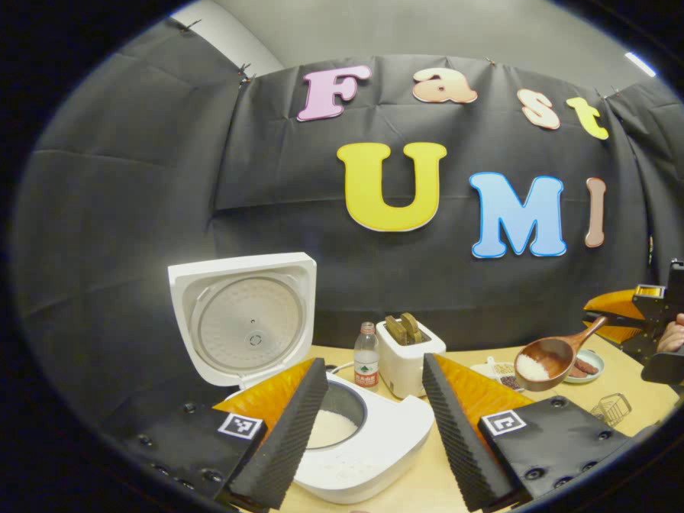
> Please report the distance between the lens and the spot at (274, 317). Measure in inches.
16.0 inches
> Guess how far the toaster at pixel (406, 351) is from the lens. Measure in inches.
20.6 inches
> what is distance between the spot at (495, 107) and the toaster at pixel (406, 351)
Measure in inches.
39.1 inches
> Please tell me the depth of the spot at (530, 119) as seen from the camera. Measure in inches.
22.6 inches
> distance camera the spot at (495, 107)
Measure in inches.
24.0 inches
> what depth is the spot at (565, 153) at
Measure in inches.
21.4 inches
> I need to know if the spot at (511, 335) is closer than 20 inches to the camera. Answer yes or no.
no
